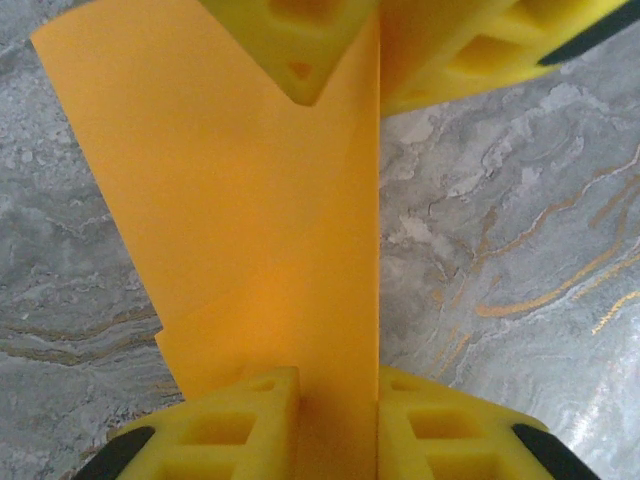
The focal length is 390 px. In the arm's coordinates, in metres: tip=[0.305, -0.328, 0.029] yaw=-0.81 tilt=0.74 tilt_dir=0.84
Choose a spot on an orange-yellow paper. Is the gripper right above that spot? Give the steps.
Orange-yellow paper: at (241, 190)
Spot straight below the gripper: (330, 388)
Offset right in the picture ≈ -0.025 m
Offset up in the picture ≈ 0.053 m
Picture right, in the arm's axes = (cos(yaw), sin(yaw)) = (cos(-0.81), sin(-0.81)) = (0.689, -0.724)
Picture up, in the arm's axes = (-sin(yaw), cos(yaw)) = (0.724, 0.689)
Move = offset right × picture right + offset up × picture up = -0.025 × (0.689, -0.724) + 0.053 × (0.724, 0.689) = (0.021, 0.055) m
New position = tip + move = (0.305, -0.328) + (0.021, 0.055) = (0.326, -0.273) m
Length of the move = √(0.021² + 0.055²) = 0.059 m
Lined up (within 0.02 m)? 0.059 ≥ 0.02, so no
